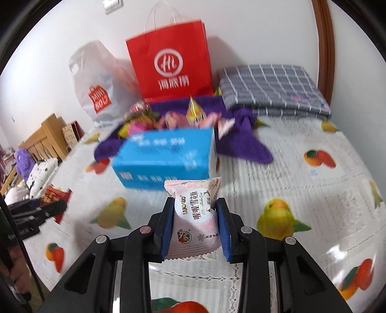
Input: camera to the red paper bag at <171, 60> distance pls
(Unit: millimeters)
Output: Around 342 millimeters
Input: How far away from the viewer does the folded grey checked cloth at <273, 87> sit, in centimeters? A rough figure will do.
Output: Around 36 centimeters
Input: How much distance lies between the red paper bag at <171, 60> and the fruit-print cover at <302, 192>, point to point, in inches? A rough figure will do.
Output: Around 17 inches
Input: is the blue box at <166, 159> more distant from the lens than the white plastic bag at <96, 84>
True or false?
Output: False
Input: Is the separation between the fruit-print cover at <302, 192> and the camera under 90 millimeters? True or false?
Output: False
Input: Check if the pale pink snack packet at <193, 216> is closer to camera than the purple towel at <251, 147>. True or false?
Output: True
